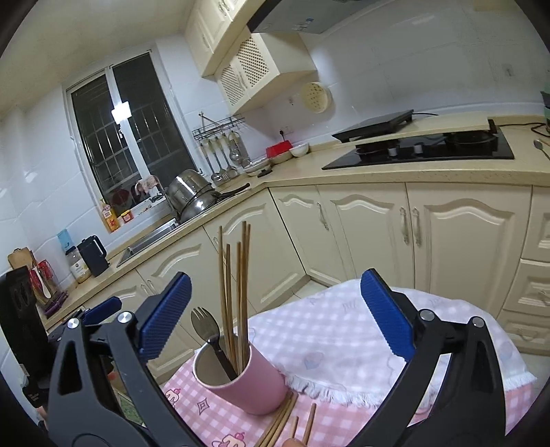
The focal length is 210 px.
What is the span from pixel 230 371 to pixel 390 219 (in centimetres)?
65.6

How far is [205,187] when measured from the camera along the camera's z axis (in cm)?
127.5

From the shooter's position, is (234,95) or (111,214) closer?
(111,214)

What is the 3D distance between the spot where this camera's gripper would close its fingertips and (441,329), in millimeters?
98

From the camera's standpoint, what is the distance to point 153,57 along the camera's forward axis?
1266 millimetres

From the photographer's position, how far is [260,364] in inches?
7.41

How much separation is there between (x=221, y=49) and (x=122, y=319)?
64.94 inches

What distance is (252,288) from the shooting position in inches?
48.42

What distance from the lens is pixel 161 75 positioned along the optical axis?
1.341 metres

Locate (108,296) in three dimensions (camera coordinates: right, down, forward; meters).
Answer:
(-0.877, 0.441, 0.778)

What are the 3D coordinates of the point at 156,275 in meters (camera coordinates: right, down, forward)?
(-0.612, 0.324, 0.926)

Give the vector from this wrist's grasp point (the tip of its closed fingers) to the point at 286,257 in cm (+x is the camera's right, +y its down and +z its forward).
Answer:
(6.1, 25.7, 122.2)

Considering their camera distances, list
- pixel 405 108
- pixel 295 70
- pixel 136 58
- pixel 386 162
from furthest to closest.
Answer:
1. pixel 136 58
2. pixel 295 70
3. pixel 405 108
4. pixel 386 162

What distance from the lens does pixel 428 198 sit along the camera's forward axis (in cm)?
49.7

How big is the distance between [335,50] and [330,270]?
1311 millimetres

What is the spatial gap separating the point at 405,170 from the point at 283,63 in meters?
0.943

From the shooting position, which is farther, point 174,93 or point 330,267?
point 174,93

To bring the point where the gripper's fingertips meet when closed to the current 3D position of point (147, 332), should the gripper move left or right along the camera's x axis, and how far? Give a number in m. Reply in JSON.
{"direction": "left", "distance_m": 0.052}

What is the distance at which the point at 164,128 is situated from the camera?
4.794 feet

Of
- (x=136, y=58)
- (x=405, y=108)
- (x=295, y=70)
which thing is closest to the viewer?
(x=405, y=108)

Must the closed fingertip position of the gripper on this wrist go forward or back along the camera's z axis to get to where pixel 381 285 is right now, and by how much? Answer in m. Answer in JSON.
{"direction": "back", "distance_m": 0.037}

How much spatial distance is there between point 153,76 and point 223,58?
654mm

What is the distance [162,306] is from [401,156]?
0.732 m

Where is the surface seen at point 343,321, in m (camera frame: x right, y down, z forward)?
(0.106, 0.173, 0.292)

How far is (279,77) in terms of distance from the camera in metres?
1.071

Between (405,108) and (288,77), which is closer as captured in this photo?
(405,108)

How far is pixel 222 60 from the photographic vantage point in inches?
51.82
